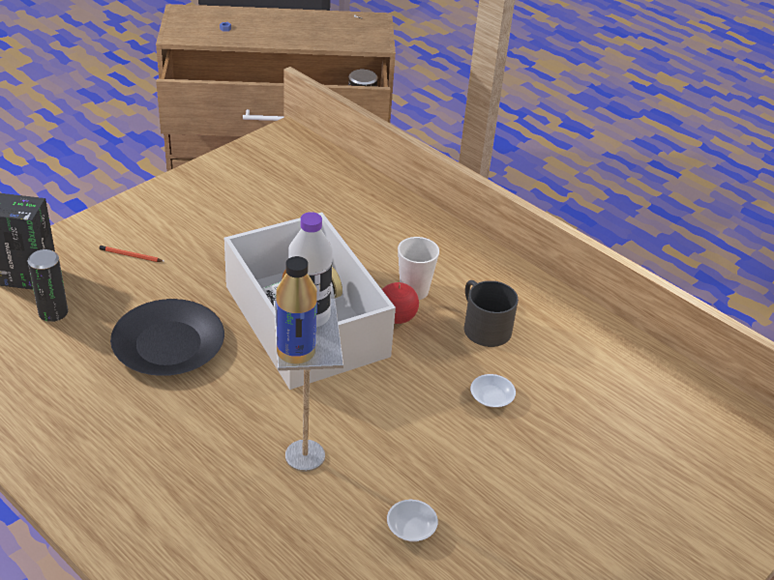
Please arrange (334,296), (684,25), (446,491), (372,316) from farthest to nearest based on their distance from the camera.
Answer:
(684,25)
(334,296)
(372,316)
(446,491)

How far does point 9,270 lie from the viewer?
2008 millimetres

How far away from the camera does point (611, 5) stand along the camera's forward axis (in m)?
4.960

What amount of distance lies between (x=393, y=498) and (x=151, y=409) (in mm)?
442

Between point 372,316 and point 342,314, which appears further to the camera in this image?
point 342,314

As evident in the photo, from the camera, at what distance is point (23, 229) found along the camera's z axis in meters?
1.940

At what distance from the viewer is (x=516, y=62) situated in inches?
177.03

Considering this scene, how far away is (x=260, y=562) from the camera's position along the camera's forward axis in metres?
1.610

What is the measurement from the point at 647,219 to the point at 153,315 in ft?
7.202

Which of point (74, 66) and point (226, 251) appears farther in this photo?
point (74, 66)

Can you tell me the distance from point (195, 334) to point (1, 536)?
0.982m

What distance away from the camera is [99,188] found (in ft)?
11.977

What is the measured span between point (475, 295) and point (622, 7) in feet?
10.972

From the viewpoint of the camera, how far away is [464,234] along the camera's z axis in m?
2.247

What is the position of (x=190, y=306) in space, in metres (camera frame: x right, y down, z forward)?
(-0.365, 0.031, 2.000)

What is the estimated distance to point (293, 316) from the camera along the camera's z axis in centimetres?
147.3

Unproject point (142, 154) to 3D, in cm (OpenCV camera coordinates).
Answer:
(-86.5, -48.1, 382.2)
